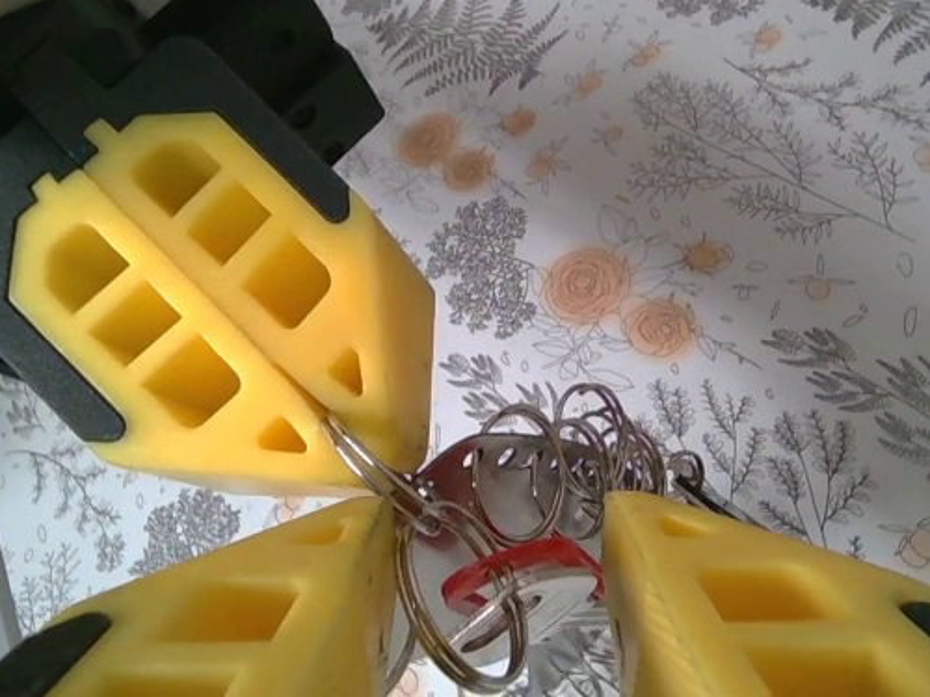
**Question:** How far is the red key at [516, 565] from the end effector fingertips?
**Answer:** 0.7 inches

